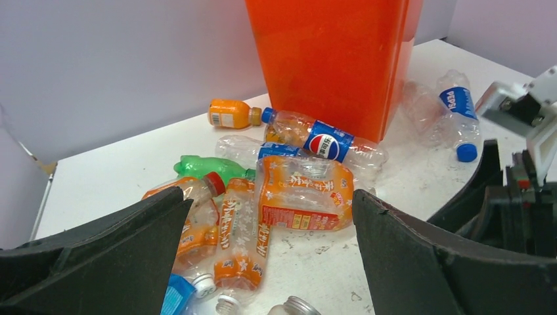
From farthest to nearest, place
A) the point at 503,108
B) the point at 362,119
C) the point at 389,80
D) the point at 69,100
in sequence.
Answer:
the point at 69,100, the point at 362,119, the point at 389,80, the point at 503,108

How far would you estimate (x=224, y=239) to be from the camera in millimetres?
405

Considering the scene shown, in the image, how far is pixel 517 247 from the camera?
174 millimetres

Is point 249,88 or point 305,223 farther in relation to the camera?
point 249,88

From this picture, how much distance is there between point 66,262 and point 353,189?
386 millimetres

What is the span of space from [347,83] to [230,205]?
0.896 ft

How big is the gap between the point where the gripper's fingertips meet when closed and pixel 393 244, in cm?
7.1

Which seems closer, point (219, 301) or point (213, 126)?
point (219, 301)

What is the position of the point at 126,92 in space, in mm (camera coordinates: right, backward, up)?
(-347, -650, 157)

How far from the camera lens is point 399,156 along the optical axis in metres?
0.533

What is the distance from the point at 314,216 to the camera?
1.287ft

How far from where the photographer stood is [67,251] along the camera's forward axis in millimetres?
66

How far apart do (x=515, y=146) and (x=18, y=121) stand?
0.995 m

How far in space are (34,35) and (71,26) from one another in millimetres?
65

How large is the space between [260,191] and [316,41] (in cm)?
24.6

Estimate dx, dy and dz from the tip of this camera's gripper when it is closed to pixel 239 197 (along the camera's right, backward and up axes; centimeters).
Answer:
(-5.5, -30.8, -4.1)

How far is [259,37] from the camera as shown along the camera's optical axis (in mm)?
492

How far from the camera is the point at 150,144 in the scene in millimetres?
674

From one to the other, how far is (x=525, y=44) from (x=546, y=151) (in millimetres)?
710

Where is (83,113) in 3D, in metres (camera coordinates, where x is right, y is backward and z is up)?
(-0.442, -0.644, 0.108)

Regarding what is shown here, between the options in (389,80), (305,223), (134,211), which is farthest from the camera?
(389,80)

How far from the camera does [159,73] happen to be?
65.2 centimetres

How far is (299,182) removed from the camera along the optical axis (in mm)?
417

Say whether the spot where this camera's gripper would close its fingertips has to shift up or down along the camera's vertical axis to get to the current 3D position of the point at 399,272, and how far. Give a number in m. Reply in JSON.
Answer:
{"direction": "down", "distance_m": 0.019}

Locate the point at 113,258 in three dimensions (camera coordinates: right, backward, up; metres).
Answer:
(-0.049, -0.084, -0.029)

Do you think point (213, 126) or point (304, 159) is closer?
point (304, 159)

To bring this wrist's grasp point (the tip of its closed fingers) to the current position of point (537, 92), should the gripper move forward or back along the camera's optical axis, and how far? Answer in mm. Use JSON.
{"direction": "forward", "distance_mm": 31}
